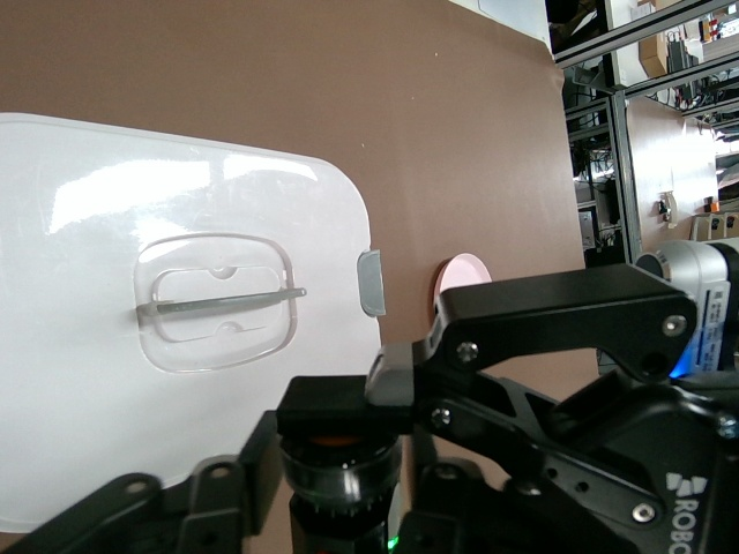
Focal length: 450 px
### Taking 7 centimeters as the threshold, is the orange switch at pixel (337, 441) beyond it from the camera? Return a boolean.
True

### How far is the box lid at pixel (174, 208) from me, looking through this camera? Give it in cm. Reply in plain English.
That's 30.8 centimeters.

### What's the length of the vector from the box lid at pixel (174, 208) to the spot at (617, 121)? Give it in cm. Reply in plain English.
About 188.9 centimeters.

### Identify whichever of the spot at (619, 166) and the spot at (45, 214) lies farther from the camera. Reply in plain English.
I'd go with the spot at (619, 166).

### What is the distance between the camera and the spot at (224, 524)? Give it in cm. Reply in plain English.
That's 8.9 centimeters.

